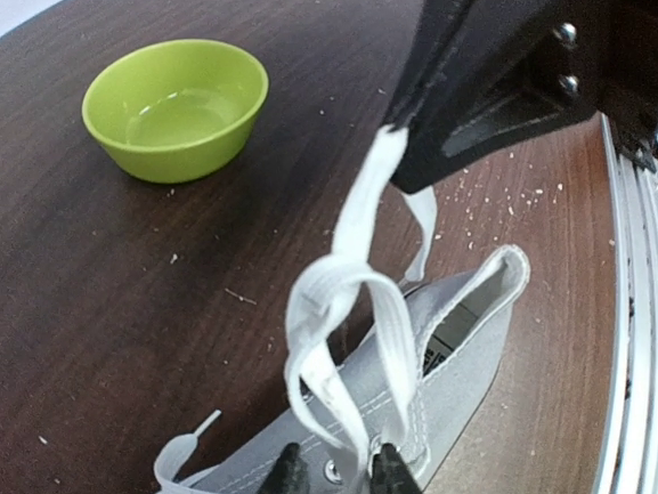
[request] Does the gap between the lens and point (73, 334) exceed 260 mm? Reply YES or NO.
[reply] NO
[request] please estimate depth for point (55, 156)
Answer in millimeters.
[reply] Somewhere near 223 mm.
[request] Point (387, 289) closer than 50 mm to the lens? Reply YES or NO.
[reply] NO
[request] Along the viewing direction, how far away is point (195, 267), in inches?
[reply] Estimated at 8 in.
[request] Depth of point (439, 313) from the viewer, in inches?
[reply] About 5 in.
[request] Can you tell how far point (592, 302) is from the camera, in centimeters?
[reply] 24 cm from the camera.
